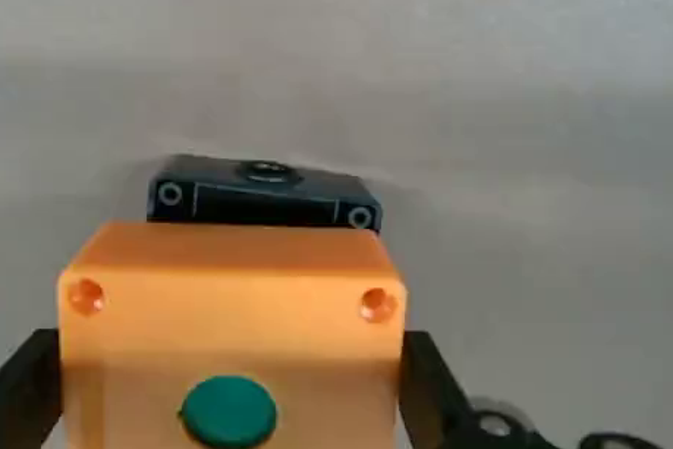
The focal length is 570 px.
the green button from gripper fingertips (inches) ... 1.1
